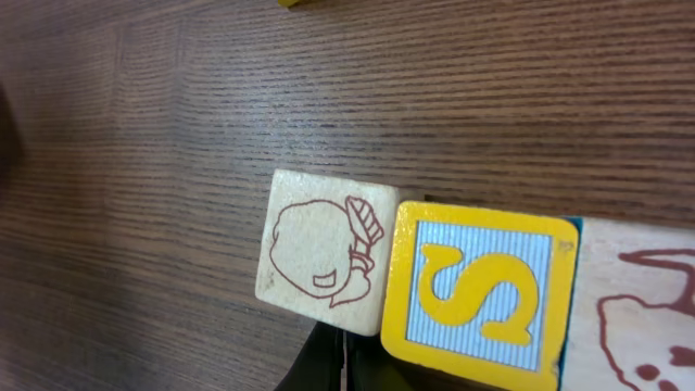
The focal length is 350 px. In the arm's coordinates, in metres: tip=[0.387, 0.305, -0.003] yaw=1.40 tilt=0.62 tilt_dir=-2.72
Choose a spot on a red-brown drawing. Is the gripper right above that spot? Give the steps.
Red-brown drawing: pixel (325, 252)
Going straight down, the gripper lands at: (353, 316)
Offset right in the picture ≈ 0.005 m (as if seen from straight overhead; perspective puts the point's pixel left of the landing spot)
Offset up in the picture ≈ 0.021 m
Picture right, in the arm's axes = (cos(yaw), sin(yaw)) = (cos(1.40), sin(1.40)) = (0.170, 0.985)
Picture up, in the arm's axes = (-sin(yaw), cos(yaw)) = (-0.985, 0.170)
Move = offset right × picture right + offset up × picture up = 0.005 × (0.170, 0.985) + 0.021 × (-0.985, 0.170) = (-0.020, 0.008) m
New position = tip + move = (0.387, 0.305) + (-0.020, 0.008) = (0.367, 0.313) m
Length of the move = √((-0.020)² + 0.008²) = 0.022 m
Lined up (within 0.02 m)? 0.022 ≥ 0.02, so no
